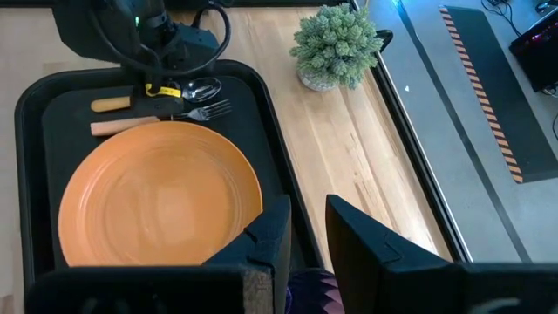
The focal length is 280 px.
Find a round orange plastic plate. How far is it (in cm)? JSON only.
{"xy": [157, 196], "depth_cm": 40.1}
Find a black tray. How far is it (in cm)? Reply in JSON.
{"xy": [35, 96], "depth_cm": 38.9}
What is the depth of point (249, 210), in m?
0.41
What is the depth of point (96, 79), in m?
0.43
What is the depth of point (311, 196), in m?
0.47
